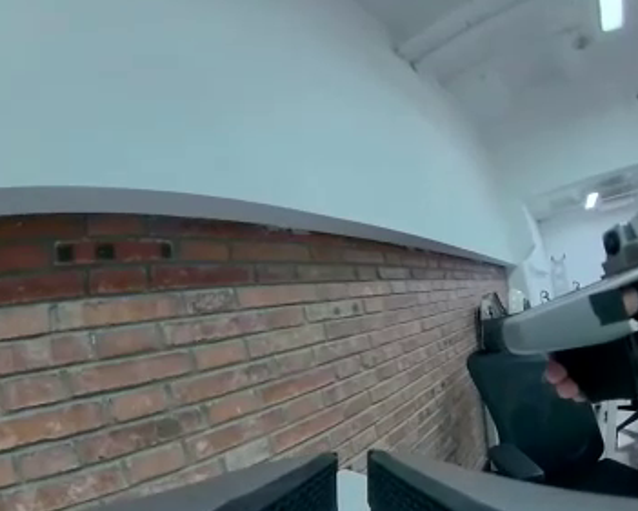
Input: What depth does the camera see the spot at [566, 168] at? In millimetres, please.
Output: 2190
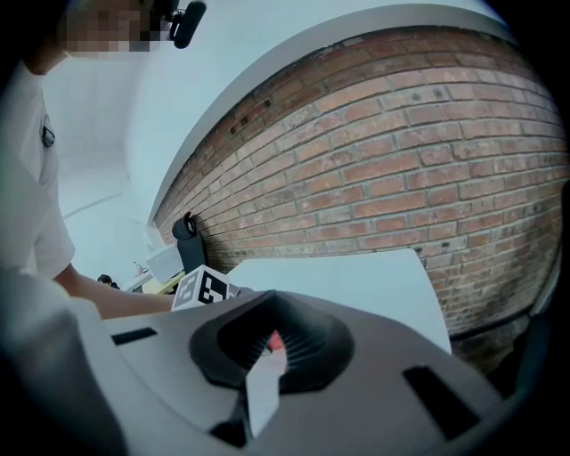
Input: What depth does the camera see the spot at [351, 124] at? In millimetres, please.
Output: 300
